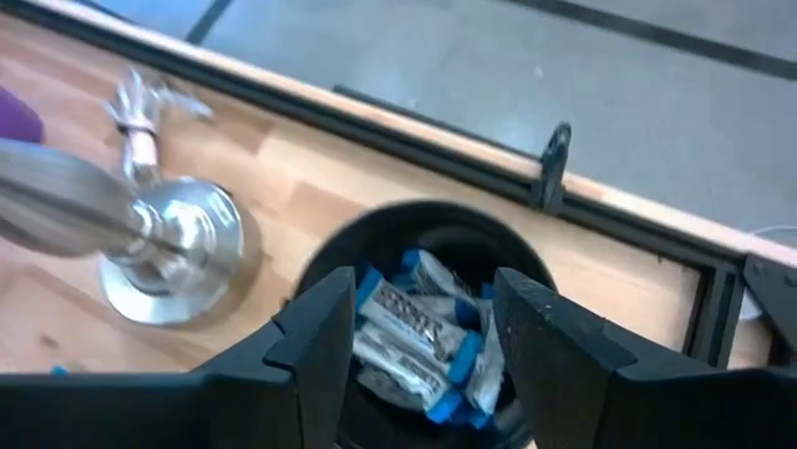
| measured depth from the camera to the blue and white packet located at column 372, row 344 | 27.1 cm |
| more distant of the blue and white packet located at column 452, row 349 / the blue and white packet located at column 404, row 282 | The blue and white packet located at column 404, row 282 |
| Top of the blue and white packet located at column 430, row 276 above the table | 4.4 cm |
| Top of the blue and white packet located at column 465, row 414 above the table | 5.6 cm |
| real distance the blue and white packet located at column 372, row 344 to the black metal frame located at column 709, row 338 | 24.1 cm |
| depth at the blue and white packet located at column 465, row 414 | 26.2 cm |
